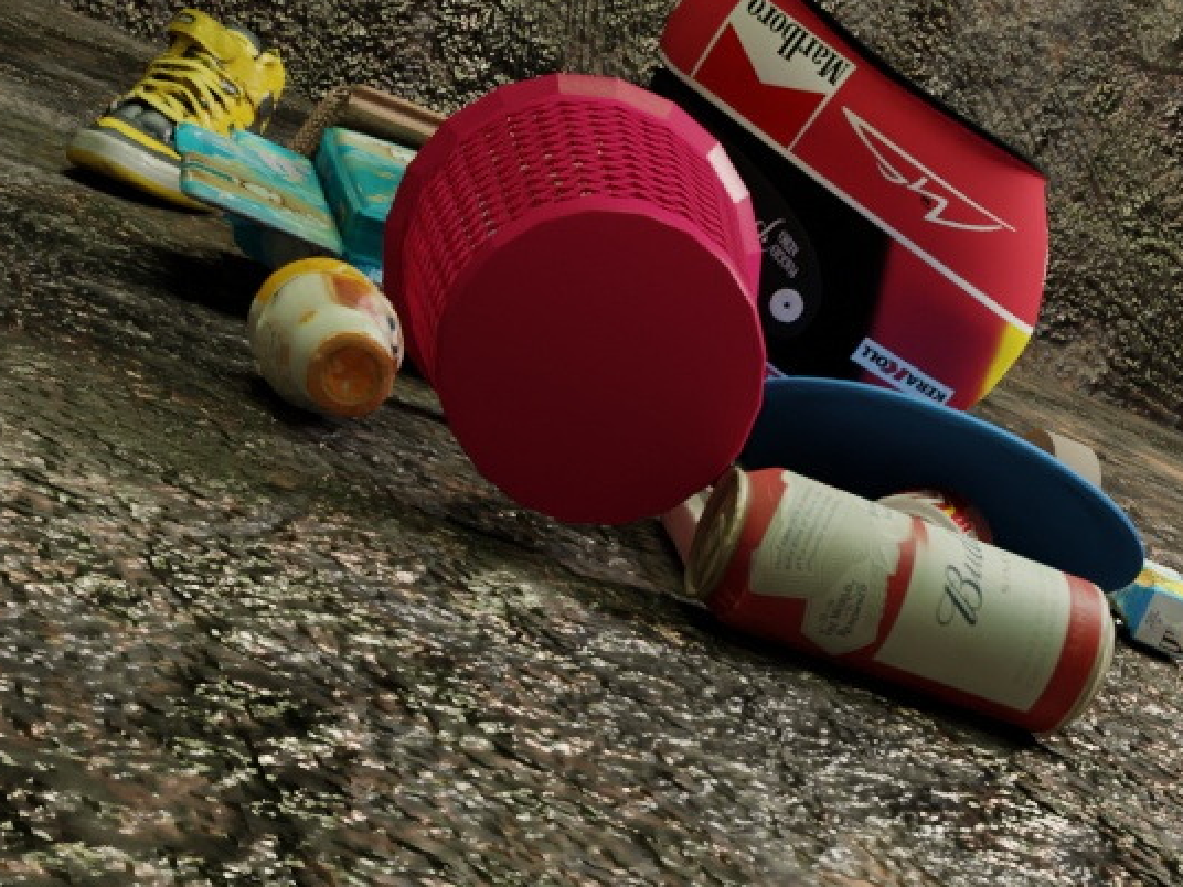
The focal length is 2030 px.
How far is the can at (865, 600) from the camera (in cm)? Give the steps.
Opposite edges: (673, 516), (1109, 671)
Actual size parallel to the image plane ≈ 18.7 cm
Apparent size = √((1109 − 673)² + (671 − 516)²) = 463 px
Depth = focal length × actual size ÷ apparent size = 2030 × 18.7 ÷ 463 = 82.0 cm
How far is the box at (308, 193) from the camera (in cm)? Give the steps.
Opposite edges: (173, 137), (407, 168)
Actual size parallel to the image plane ≈ 13.2 cm
Apparent size = √((407 − 173)² + (168 − 137)²) = 236 px
Depth = focal length × actual size ÷ apparent size = 2030 × 13.2 ÷ 236 = 113.5 cm
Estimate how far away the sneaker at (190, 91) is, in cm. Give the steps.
Opposite edges: (237, 28), (128, 188)
Actual size parallel to the image plane ≈ 13.1 cm
Apparent size = √((237 − 128)² + (188 − 28)²) = 194 px
Depth = focal length × actual size ÷ apparent size = 2030 × 13.1 ÷ 194 = 137.1 cm
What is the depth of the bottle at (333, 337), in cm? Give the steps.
Opposite edges: (327, 257), (327, 418)
Actual size parallel to the image plane ≈ 6.9 cm
Apparent size = 418 − 257 = 161 px
Depth = focal length × actual size ÷ apparent size = 2030 × 6.9 ÷ 161 = 87.0 cm
